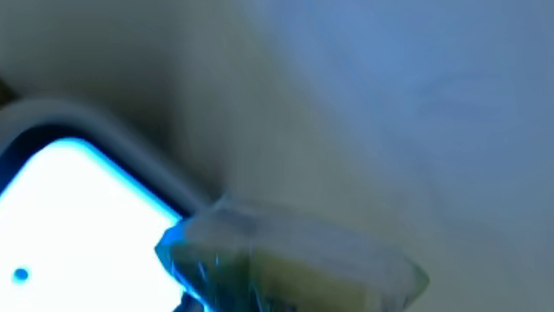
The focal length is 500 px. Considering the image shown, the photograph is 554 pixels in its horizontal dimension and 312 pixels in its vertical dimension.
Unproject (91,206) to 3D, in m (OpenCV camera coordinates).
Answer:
(-0.055, 0.015, 0.151)

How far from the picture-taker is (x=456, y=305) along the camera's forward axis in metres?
0.229

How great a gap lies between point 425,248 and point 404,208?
0.082ft

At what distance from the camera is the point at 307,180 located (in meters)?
0.203

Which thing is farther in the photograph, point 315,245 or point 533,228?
point 533,228

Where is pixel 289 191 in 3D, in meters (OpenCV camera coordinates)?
(0.005, 0.015, 0.210)

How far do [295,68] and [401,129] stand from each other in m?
0.042

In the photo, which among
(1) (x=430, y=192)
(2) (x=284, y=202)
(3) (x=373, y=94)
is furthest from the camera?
(2) (x=284, y=202)

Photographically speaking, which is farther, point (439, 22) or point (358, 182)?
point (358, 182)

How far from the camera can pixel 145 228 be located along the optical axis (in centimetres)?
16.1

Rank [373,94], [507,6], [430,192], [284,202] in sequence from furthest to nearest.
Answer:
[284,202] > [430,192] > [373,94] > [507,6]

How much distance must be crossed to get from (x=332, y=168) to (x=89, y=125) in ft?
0.292

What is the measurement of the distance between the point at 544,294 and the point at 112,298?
6.93 inches

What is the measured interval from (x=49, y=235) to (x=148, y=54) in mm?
74

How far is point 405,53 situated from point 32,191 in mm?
116

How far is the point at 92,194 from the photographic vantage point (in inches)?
5.95

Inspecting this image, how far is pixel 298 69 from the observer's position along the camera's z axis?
0.557 feet

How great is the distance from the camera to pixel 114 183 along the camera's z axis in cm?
15.7

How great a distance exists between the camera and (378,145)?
0.592 feet

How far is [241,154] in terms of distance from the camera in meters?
0.204

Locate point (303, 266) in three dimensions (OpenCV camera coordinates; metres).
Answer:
(0.004, 0.018, 0.078)

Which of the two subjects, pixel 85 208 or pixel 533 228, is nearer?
pixel 85 208

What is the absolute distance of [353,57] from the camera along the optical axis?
160 millimetres
